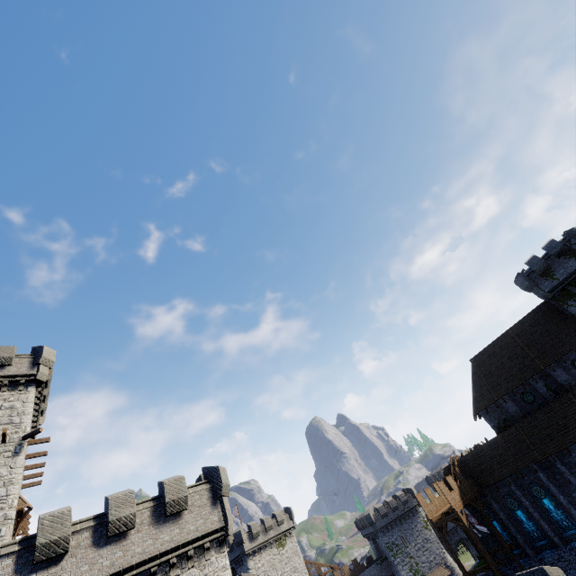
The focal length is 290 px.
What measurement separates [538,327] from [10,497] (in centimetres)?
4991

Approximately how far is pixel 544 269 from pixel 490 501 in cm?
2545

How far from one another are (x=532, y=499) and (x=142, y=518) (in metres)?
35.1

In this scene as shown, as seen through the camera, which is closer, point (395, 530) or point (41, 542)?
point (41, 542)

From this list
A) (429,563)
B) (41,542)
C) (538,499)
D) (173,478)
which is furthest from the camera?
(429,563)

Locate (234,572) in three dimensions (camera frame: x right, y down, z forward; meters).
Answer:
(-8.77, 46.64, 47.16)

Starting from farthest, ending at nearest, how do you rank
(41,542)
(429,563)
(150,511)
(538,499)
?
1. (429,563)
2. (538,499)
3. (150,511)
4. (41,542)

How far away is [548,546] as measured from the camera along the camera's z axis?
1065 inches

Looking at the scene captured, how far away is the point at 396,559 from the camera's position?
51.5m

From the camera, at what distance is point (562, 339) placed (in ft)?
99.2

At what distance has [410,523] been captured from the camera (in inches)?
2170

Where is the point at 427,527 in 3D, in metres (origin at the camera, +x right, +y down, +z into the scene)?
(26.43, 45.60, 54.75)

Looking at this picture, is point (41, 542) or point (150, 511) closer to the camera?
point (41, 542)

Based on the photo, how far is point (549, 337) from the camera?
31531 mm

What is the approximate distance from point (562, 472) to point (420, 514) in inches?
1579

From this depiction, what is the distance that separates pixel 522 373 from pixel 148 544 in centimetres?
3797

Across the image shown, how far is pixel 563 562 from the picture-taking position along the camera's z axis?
25750mm

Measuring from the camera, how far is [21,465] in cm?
2033

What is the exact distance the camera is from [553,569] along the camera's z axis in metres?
12.5

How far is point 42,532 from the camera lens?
14211 mm

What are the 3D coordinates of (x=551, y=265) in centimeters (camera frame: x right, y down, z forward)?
(2835, -237, 3102)

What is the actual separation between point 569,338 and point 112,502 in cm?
4181

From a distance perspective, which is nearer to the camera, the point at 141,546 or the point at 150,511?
the point at 141,546
